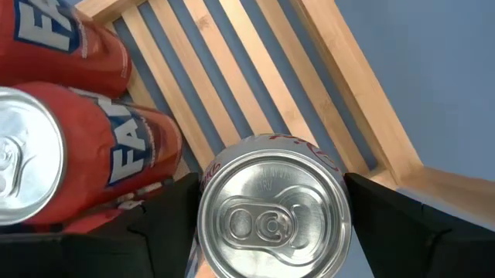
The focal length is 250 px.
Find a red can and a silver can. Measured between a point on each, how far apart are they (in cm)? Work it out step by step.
Red can: pixel (90, 147), depth ≈ 11.0 cm
Silver can: pixel (274, 218), depth ≈ 8.7 cm
Offset in the image plane ≈ 8.3 cm
Depth offset = 11.0 - 8.7 = 2.3 cm
Distance = √(offset in the image plane² + depth offset²) = √(8.3² + 2.3²) = 8.6 cm
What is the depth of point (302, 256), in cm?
8.7
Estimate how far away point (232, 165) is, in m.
0.09
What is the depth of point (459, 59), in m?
0.19
